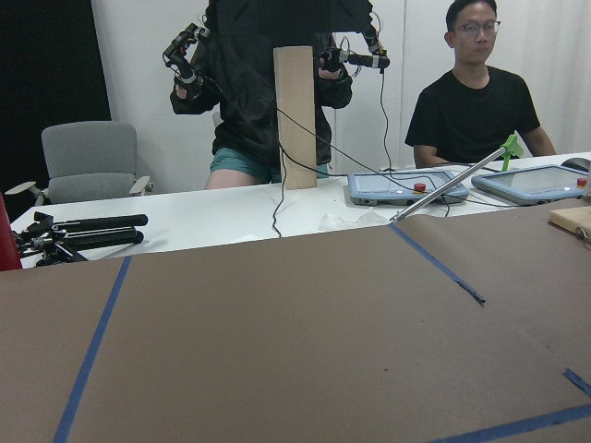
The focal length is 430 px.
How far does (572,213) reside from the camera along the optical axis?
642mm

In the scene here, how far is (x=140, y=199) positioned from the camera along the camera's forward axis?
1.243m

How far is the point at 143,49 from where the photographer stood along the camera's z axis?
2190mm

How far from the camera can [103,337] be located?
0.437m

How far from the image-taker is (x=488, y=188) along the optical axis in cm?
112.9

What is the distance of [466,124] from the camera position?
5.713ft

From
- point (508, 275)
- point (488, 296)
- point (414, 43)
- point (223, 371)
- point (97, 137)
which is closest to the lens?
point (223, 371)

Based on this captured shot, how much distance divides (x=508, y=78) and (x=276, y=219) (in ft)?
4.235

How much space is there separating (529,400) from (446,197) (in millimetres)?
799

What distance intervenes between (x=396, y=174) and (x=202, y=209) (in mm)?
562

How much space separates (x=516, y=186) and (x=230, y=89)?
3.241 ft

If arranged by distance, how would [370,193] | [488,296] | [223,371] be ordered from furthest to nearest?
[370,193]
[488,296]
[223,371]

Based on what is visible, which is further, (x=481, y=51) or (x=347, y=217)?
(x=481, y=51)

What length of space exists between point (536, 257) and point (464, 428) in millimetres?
326

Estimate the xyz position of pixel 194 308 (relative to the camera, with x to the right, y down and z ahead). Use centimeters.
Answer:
(-11.4, 9.5, 48.0)

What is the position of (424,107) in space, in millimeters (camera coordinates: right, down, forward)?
(523, -476, 1751)

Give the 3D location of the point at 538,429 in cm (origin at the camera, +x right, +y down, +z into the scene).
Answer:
(17.4, 14.7, 30.6)

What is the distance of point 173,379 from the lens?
0.373 metres

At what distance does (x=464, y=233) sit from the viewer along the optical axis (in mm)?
642

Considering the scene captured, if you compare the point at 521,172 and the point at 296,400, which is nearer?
the point at 296,400

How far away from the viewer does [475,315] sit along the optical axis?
44.2 cm

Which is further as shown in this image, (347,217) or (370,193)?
(370,193)

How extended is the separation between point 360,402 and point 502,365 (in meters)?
0.134
